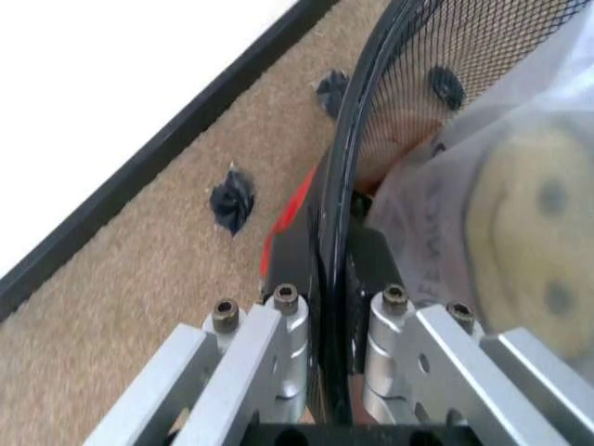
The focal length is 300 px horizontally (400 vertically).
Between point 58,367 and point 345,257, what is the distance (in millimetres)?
416

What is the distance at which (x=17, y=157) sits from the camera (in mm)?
251

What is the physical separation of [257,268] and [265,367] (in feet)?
1.06

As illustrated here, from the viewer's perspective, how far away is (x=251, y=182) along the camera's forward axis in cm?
40.7

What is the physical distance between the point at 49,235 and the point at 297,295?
37.5 centimetres

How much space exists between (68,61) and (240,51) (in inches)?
7.25

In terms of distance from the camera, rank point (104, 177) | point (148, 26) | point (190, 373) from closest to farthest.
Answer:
point (190, 373) < point (148, 26) < point (104, 177)

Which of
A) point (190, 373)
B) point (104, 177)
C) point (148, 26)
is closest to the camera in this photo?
point (190, 373)

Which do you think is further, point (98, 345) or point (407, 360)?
point (98, 345)

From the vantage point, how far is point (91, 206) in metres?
0.35

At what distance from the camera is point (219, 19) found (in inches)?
12.08

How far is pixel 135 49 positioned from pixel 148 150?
11.3cm

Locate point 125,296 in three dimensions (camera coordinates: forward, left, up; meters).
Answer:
(0.377, 0.212, -0.068)

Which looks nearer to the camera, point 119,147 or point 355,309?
point 355,309

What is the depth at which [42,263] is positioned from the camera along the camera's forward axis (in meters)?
0.35

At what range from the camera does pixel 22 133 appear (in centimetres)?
24.1

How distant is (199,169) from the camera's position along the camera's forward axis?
0.40 m

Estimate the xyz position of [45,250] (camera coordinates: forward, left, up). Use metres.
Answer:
(0.340, 0.283, -0.022)

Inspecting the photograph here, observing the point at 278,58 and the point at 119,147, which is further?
the point at 278,58

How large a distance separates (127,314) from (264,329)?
14.37 inches

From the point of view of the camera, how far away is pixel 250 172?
409 mm

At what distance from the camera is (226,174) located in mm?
407

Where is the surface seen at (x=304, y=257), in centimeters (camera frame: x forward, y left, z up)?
(10.5, -0.4, -0.9)
